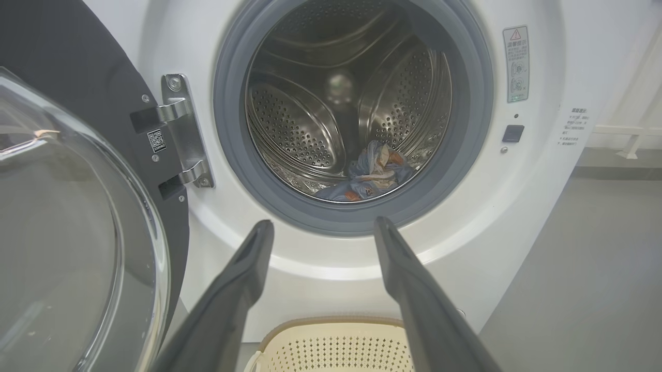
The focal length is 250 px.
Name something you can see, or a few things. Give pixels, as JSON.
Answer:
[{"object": "washing machine door", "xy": [77, 233]}]

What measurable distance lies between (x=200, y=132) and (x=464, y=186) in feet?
1.183

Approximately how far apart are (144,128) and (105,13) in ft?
0.373

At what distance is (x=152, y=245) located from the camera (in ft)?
0.598

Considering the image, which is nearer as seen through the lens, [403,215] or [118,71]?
[118,71]

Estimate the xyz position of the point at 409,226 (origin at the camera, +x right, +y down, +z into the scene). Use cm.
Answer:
(12.6, 7.2, 39.6)

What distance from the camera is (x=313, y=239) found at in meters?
0.405

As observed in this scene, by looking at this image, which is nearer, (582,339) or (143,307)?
(143,307)

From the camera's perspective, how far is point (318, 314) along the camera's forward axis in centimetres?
46.3

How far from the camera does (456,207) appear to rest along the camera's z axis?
0.379 metres

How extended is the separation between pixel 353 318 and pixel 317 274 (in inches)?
4.47

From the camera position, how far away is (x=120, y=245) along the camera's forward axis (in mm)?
216

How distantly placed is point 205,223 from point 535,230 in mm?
490

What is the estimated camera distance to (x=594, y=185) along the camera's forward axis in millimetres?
1085

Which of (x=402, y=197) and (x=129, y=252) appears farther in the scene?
(x=402, y=197)

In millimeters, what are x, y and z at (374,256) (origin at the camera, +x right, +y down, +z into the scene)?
(76, 128, 423)

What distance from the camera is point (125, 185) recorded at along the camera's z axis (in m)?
0.159

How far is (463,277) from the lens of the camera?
423 millimetres
